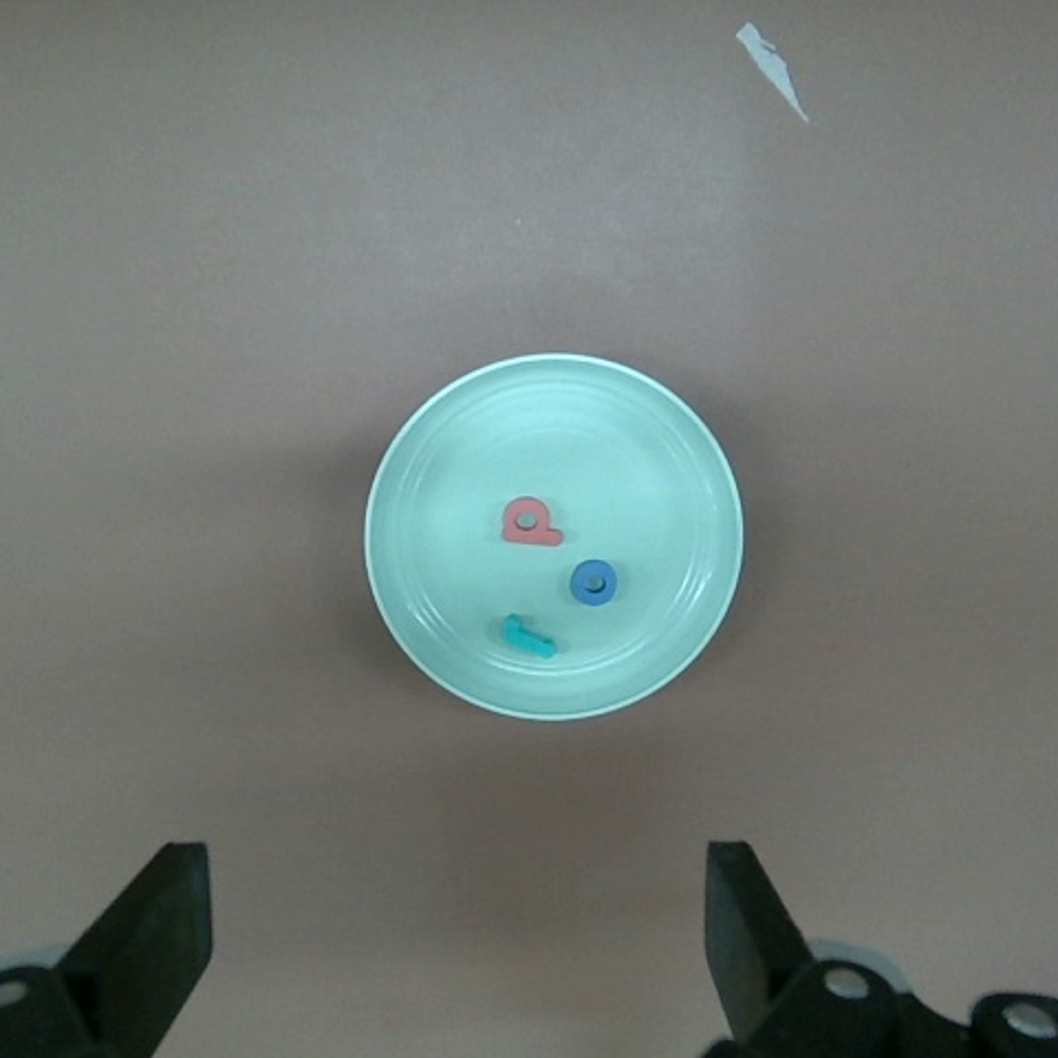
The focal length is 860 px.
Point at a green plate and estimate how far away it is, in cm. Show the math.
Pixel: (567, 430)
Edge pixels: (366, 536), (741, 536)
Apparent size = 741 − 366 = 375 px
Actual size ≈ 19.7 cm
Depth = focal length × actual size / apparent size = 860 × 19.7 / 375 = 45.2 cm
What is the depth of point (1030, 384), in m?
0.452
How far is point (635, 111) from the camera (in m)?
0.421
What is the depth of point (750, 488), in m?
0.467
